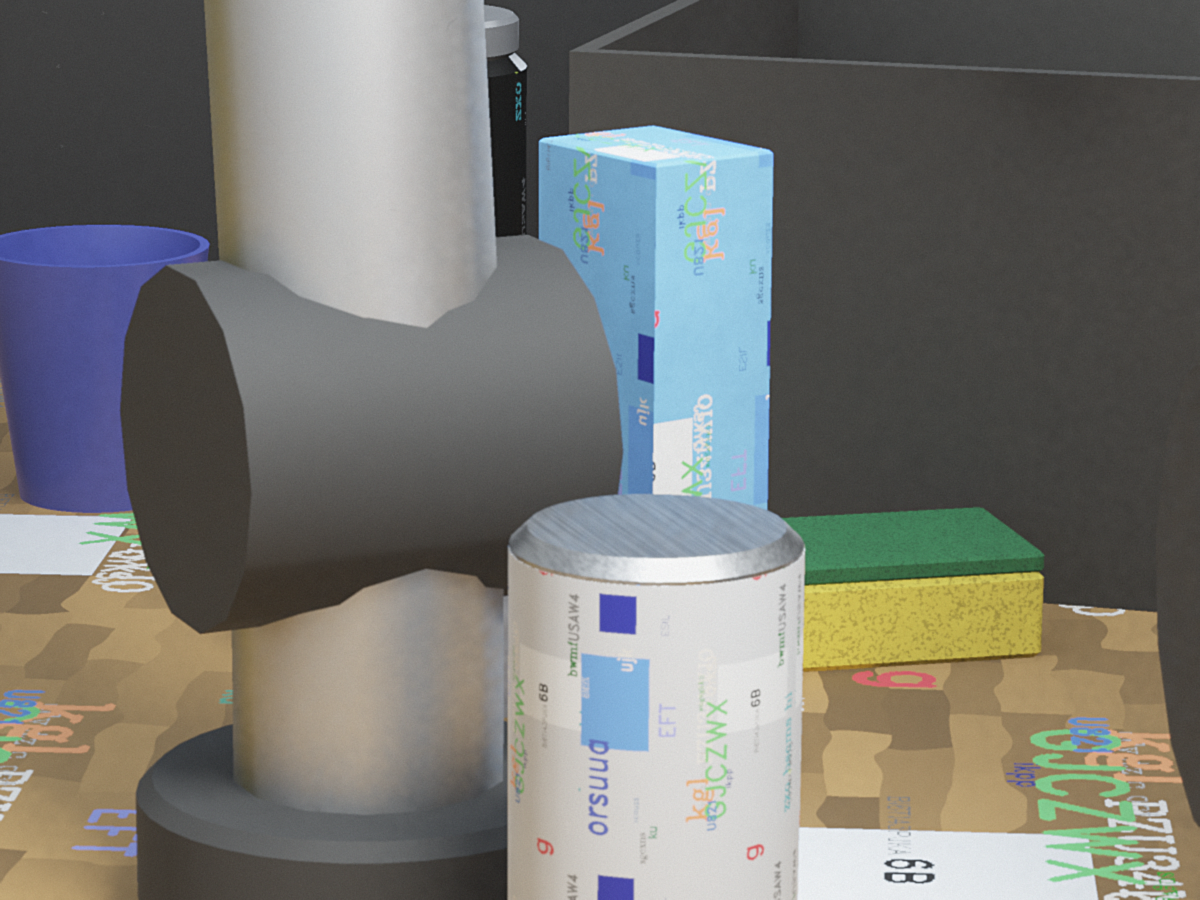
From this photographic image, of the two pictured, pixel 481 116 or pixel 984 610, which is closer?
pixel 481 116

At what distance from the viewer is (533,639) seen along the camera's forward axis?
35.48 inches

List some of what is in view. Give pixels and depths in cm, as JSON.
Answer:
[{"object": "cup", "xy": [74, 353], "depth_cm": 139.2}]

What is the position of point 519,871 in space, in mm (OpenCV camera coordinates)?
(-18, 95, 920)

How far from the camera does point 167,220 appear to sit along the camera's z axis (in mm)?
1862

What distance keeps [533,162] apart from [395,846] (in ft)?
2.963

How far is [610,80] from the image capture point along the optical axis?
1.308 metres

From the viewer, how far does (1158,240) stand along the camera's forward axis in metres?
1.271

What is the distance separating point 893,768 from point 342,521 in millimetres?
243

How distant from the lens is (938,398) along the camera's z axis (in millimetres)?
1302

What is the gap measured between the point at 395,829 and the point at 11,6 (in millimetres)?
938

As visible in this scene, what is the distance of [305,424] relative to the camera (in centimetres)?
94.8

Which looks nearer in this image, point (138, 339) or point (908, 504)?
point (138, 339)

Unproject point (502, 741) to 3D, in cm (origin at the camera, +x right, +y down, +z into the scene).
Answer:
(-2.4, 7.2, 101.3)

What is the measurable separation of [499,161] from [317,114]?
0.585 meters

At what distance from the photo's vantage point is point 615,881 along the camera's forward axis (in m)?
0.901

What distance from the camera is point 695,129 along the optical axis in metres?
1.304

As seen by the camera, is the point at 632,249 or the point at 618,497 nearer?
the point at 618,497
